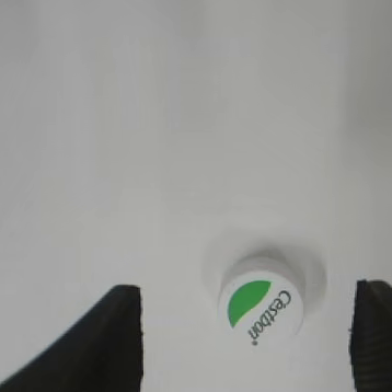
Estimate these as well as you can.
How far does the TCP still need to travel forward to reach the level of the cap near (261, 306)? 6.9cm
